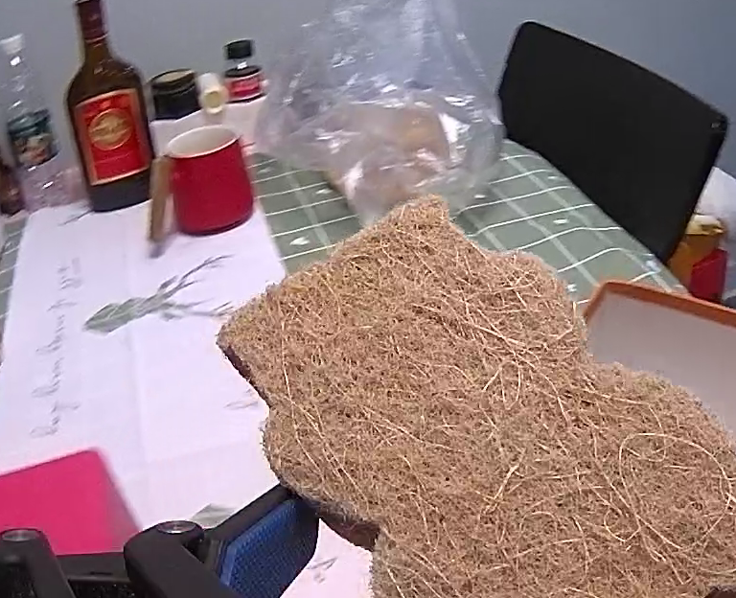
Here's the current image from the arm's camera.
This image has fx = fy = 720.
more distant of point (172, 39) / point (412, 426) - point (172, 39)
point (6, 109) observed depth - 799mm
distance camera to point (589, 569) - 112mm
